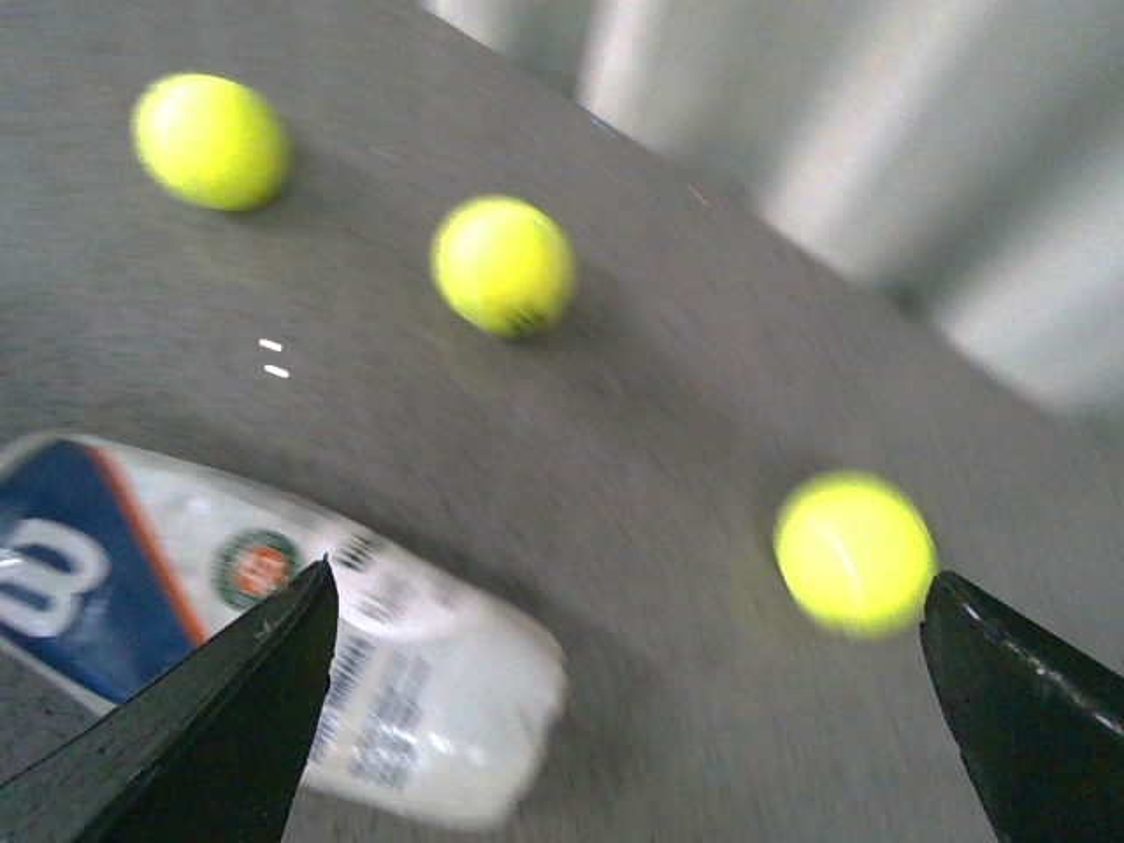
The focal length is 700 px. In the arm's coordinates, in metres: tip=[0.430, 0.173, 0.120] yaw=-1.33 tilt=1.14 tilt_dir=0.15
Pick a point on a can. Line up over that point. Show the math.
Can: at (431, 677)
Spot straight below the gripper: (492, 764)
Gap right in the picture ≈ -0.023 m
Gap up in the picture ≈ 0.024 m
Picture right, in the arm's axes = (cos(yaw), sin(yaw)) = (cos(-1.33), sin(-1.33)) = (0.238, -0.971)
Picture up, in the arm's axes = (-sin(yaw), cos(yaw)) = (0.971, 0.238)
Move = gap right · picture right + gap up · picture up = -0.023 · (0.238, -0.971) + 0.024 · (0.971, 0.238) = (0.018, 0.028) m
Goal = tip + move = (0.430, 0.173) + (0.018, 0.028) = (0.448, 0.201) m
Length of the move = √(0.018² + 0.028²) = 0.033 m
Lined up to begin with (within 0.02 m)? 0.033 ≥ 0.02, so no
